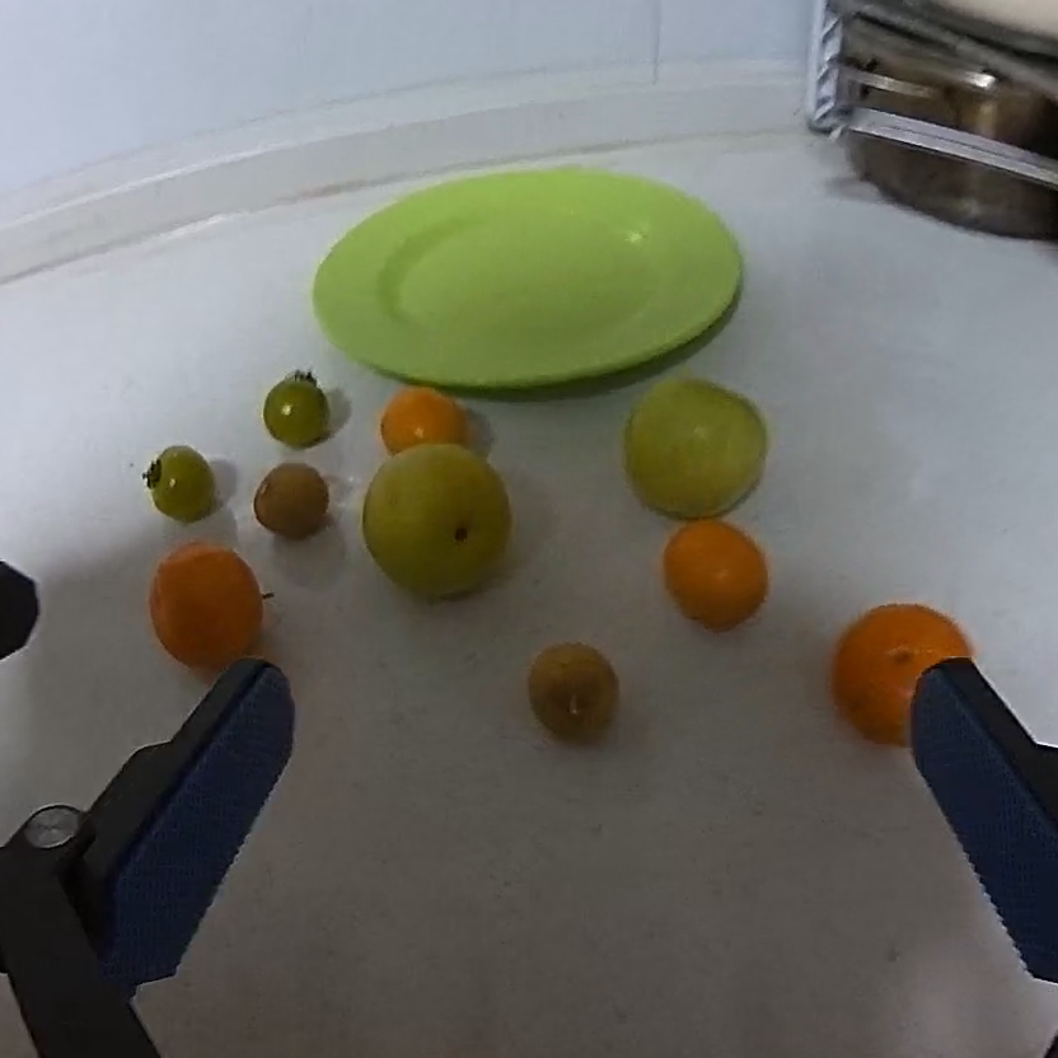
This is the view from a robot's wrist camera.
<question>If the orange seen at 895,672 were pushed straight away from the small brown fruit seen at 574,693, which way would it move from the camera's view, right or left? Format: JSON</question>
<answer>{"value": "right"}</answer>
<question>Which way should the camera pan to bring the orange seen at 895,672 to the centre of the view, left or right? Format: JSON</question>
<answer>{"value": "right"}</answer>
